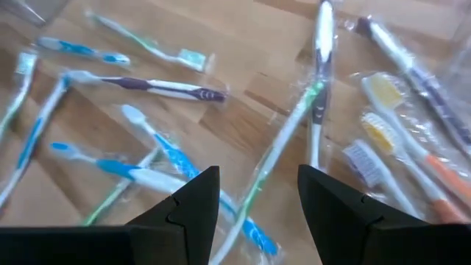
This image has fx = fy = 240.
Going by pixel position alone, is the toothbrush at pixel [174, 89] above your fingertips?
yes
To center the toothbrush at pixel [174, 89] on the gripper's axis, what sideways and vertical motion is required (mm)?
74 to the left / 14 up
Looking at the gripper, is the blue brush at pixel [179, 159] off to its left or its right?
left
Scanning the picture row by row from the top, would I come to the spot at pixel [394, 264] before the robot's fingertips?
no
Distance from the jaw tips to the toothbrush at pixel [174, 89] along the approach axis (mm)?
132
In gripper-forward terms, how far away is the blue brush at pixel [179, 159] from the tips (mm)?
86
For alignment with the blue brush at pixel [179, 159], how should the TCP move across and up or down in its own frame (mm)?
63 to the left / 37 down
